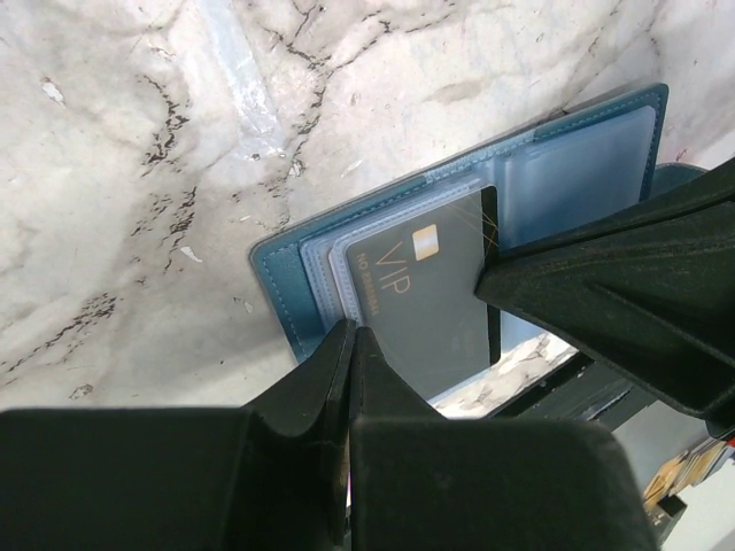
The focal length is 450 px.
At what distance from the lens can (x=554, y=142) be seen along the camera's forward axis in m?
0.152

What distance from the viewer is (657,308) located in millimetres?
138

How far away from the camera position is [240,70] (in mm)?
102

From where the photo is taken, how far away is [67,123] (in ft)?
0.301

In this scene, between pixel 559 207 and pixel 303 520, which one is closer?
pixel 303 520

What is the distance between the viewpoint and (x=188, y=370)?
0.139 m

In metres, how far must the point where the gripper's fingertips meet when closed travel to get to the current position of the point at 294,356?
0.023

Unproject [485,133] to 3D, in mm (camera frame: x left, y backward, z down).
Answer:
(-37, -145, -48)

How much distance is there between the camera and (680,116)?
0.191 meters

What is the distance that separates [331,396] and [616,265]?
101 mm

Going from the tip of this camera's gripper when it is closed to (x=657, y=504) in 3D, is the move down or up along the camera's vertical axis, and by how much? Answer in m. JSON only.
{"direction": "down", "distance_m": 0.314}

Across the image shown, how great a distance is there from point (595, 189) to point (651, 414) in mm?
333

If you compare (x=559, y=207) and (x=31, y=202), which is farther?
(x=559, y=207)

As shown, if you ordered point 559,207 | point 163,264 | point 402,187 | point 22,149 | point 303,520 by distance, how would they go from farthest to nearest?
point 559,207 → point 402,187 → point 163,264 → point 22,149 → point 303,520

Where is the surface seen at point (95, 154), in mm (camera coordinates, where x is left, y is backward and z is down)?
(60, -97, -28)

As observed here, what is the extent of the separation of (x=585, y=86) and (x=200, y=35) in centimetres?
12.8

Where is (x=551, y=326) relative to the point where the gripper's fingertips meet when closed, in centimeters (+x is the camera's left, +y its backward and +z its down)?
(-7.0, -0.8, -0.3)

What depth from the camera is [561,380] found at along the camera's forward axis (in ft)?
0.942

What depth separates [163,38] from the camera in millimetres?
92

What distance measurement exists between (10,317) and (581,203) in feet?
0.595

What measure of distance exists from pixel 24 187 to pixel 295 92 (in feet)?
0.207

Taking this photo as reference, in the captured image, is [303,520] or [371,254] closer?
[303,520]

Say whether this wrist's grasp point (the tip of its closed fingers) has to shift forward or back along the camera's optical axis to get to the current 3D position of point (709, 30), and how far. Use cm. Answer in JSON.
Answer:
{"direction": "forward", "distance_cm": 2.1}

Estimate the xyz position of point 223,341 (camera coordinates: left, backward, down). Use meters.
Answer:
(0.046, -0.140, 0.019)

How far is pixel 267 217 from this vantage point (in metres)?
0.124

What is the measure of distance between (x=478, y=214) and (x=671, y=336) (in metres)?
0.072

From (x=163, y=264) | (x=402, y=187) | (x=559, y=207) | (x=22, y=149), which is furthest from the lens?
(x=559, y=207)
